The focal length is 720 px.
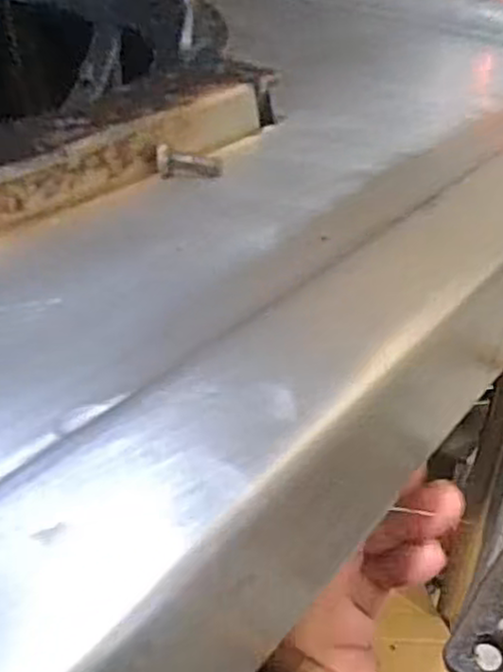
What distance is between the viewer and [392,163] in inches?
9.71

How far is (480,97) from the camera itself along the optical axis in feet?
1.03

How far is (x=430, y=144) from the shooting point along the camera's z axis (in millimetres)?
263

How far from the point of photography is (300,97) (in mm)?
332

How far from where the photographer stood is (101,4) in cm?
42.7

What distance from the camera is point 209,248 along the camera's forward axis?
20.6 cm

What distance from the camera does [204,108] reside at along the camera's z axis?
0.26 meters

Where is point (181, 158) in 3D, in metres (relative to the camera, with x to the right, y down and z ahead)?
(-0.019, -0.054, 0.238)

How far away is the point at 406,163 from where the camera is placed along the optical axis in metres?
0.25

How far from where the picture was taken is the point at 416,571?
218mm

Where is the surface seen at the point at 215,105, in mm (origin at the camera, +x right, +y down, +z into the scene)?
(-9, -77, 260)
